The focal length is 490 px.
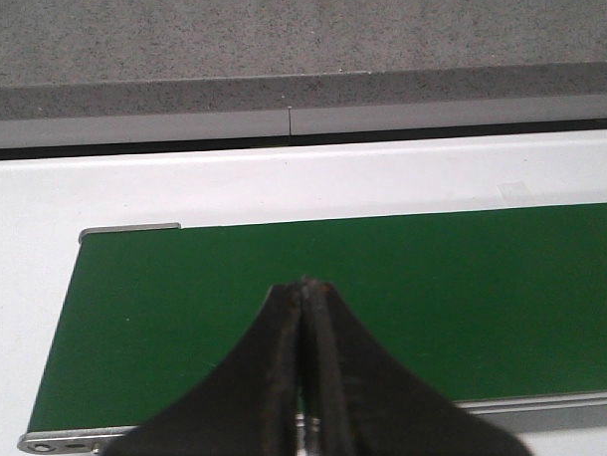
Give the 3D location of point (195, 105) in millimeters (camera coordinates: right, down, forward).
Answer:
(-110, -125, 491)

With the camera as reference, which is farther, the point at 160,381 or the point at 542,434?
the point at 542,434

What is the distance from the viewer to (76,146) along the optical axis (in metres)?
0.546

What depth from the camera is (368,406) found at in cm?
6.7

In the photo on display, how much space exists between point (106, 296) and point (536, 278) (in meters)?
0.308

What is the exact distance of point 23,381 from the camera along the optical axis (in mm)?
381

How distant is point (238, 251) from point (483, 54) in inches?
12.82

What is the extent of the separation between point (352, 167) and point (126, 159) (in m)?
0.249

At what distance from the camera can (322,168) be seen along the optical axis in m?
0.526

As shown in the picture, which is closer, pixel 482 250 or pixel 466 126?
pixel 482 250

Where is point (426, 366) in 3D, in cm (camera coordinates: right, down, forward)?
(7.8, 8.8, 31.6)

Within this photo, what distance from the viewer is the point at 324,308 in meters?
0.100

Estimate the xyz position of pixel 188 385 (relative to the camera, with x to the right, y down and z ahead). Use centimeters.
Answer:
(-7.1, 9.8, 30.9)

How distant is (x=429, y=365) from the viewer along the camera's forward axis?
1.038 feet

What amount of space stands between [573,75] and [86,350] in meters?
0.506

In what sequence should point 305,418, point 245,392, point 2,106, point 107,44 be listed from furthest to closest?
point 107,44, point 2,106, point 305,418, point 245,392

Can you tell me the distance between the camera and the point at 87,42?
51.1 centimetres

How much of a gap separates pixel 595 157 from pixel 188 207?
438 mm

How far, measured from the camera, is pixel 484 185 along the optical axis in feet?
1.667

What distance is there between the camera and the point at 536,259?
368 millimetres

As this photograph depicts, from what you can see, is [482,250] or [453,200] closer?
[482,250]

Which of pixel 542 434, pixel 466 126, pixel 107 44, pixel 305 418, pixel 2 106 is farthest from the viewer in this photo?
pixel 466 126

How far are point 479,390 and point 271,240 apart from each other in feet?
0.577
